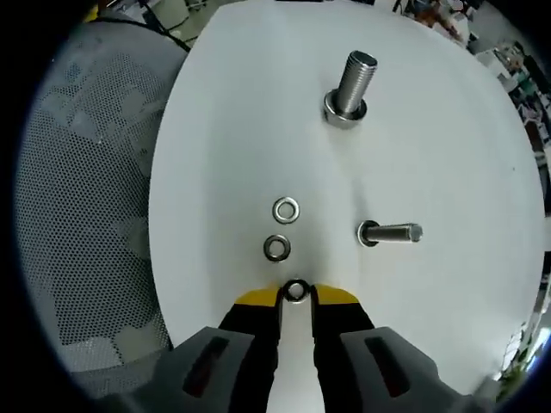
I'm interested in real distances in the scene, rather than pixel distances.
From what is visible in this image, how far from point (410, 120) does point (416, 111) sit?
0.024m

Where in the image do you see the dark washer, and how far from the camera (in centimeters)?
(295, 290), 12.5 centimeters

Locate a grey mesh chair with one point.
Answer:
[77, 215]

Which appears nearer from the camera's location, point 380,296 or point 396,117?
point 380,296

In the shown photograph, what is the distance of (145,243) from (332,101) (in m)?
0.214

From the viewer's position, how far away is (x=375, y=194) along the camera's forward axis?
135 millimetres

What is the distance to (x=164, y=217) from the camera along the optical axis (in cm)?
13.4

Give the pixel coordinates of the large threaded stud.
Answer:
(353, 86)

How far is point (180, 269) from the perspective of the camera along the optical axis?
0.418ft

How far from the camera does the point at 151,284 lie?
0.127m

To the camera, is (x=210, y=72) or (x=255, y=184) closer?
(x=255, y=184)

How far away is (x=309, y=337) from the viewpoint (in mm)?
119

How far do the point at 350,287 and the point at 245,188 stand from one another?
0.112m

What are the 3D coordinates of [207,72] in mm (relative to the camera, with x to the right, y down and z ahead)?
(-94, -160, 158)

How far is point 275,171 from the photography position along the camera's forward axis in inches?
5.43

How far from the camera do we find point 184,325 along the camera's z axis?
0.393 ft

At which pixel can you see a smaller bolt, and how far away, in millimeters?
(392, 232), 88 millimeters

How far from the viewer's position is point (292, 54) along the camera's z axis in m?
0.160

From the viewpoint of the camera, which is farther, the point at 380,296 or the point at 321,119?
the point at 321,119

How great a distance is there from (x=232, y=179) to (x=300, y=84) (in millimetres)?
115

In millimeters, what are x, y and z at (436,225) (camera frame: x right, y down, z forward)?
(144, 18, 130)
